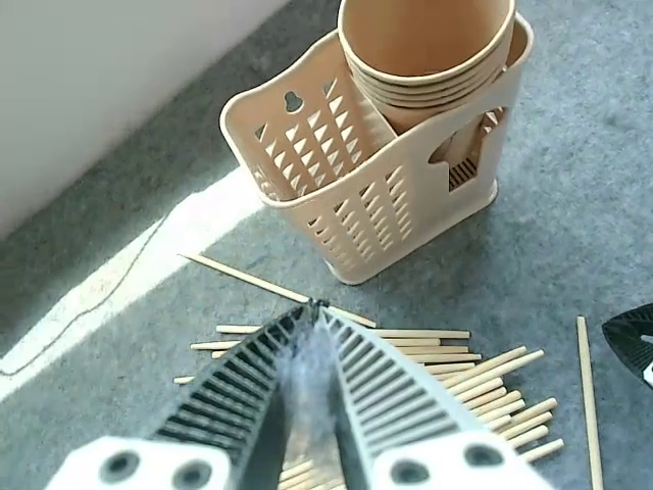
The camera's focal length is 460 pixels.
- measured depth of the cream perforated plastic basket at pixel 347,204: 24.0cm.
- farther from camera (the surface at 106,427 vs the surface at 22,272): The surface at 22,272.
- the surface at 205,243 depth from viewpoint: 40.8cm.
